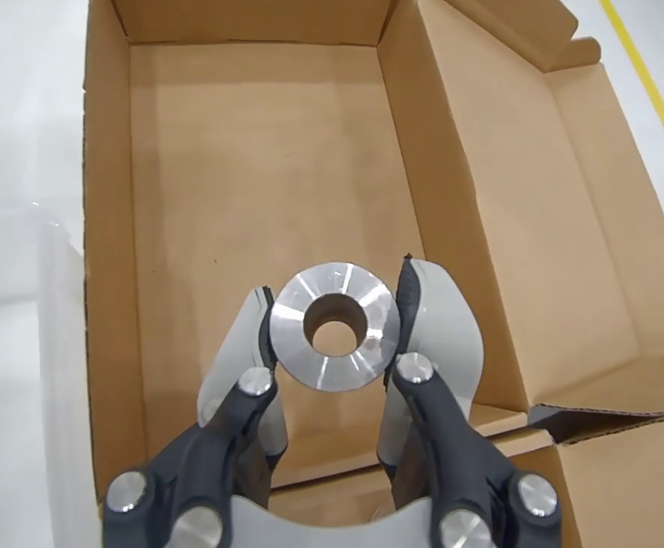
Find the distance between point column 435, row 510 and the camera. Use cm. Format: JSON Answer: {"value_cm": 5.9}
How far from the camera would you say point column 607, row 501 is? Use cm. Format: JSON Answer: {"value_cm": 18.8}
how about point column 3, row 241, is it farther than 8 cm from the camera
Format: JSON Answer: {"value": true}
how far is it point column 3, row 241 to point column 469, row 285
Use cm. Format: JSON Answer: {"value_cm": 24.6}
